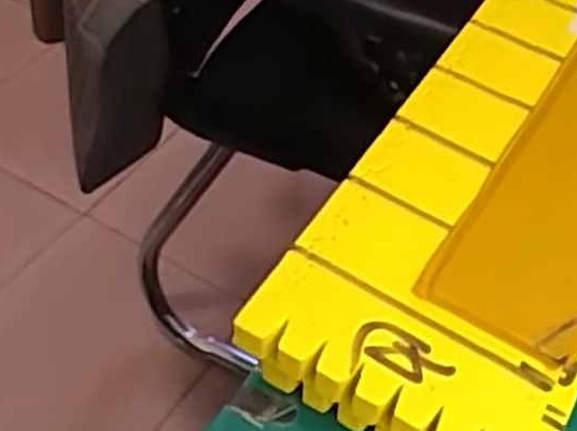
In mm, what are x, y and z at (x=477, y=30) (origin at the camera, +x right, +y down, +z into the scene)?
(69, -68, 302)

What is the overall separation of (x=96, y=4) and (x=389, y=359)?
1.584 ft

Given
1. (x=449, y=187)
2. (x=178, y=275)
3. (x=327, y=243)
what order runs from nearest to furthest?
(x=327, y=243) → (x=449, y=187) → (x=178, y=275)

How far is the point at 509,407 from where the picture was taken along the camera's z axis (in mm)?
216

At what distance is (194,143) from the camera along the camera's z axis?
4.577 feet

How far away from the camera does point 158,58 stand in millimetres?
662

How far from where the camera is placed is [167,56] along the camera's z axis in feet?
2.177

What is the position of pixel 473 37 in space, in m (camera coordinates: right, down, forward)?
(0.067, -0.065, 0.300)

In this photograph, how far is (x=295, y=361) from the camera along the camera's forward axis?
224 millimetres

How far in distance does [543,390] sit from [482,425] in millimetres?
20

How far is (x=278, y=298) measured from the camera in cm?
23.1

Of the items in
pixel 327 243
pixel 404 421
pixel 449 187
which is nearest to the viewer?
pixel 404 421

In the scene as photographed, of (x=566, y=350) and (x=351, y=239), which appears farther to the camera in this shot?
(x=351, y=239)

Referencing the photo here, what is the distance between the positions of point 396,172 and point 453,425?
0.277ft

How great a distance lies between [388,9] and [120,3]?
7.89 inches

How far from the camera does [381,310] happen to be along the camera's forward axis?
0.231m

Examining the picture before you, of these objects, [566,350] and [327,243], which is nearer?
[566,350]

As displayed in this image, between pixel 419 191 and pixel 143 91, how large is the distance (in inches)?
18.65

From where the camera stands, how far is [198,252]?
1.201m

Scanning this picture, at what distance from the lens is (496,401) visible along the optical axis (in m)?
0.216

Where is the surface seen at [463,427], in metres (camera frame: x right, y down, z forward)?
(0.044, 0.053, 0.212)

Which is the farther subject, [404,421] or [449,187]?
[449,187]
